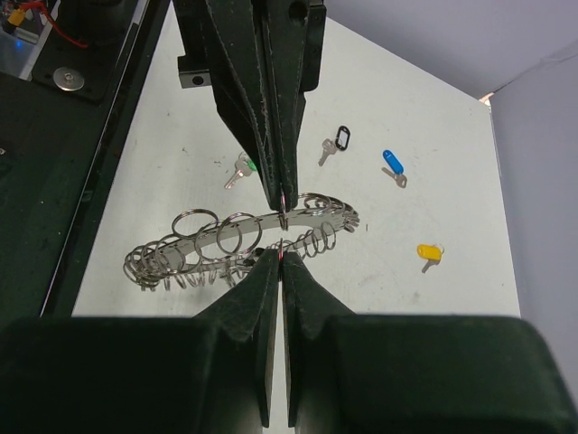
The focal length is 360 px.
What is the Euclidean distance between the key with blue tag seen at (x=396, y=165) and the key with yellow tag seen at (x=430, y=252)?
0.154 m.
